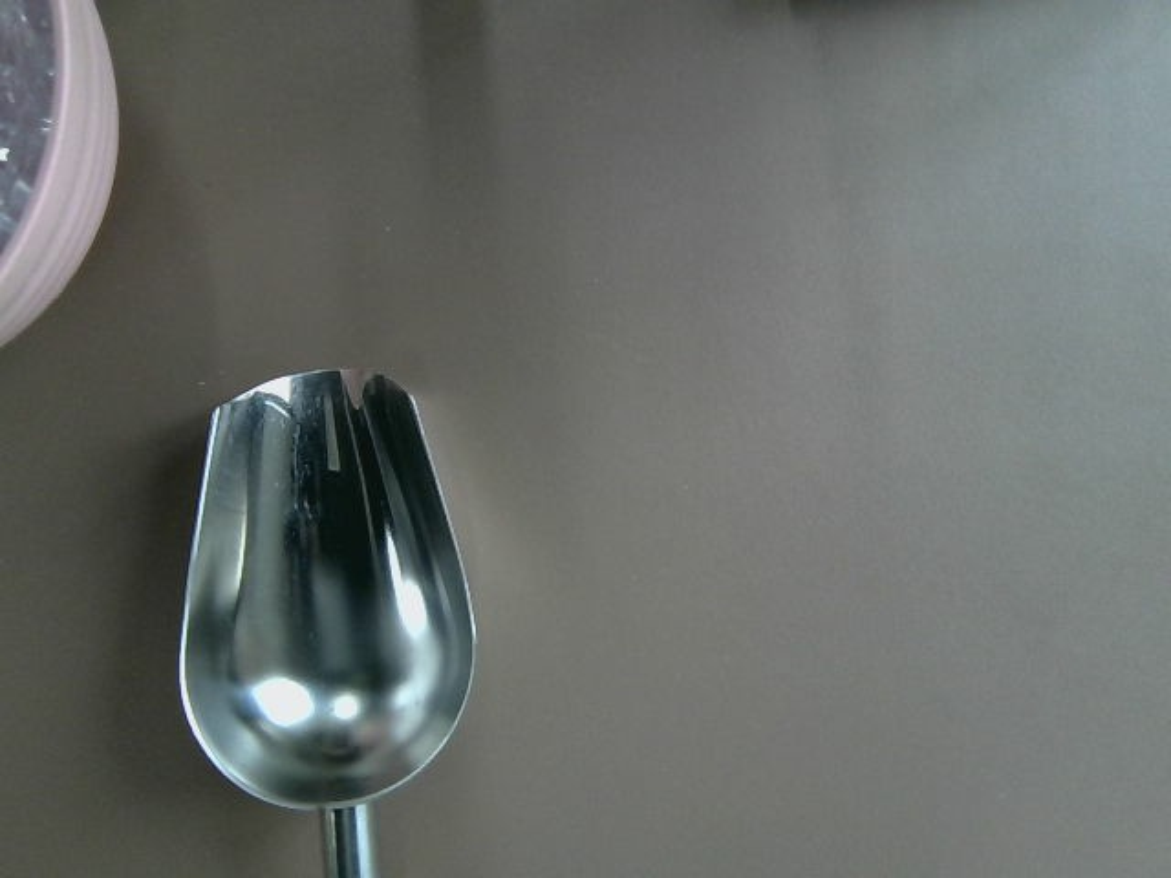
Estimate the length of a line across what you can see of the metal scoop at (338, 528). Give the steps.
Physical size ≈ 15.2 cm
Endpoints: (312, 807), (354, 372)
Size in pixels = √((354 − 312)² + (807 − 372)²) = 437 px
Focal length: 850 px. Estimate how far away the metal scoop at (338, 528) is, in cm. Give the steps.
Distance from the camera = focal length × physical size / size in pixels = 850 × 15.2 / 437 = 29.6 cm
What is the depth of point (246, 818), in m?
0.318
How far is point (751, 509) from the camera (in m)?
0.328
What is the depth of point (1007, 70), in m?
0.328
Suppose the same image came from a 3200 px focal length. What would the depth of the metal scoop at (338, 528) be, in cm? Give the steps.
Distance from the camera = focal length × physical size / size in pixels = 3200 × 15.2 / 437 = 111.3 cm
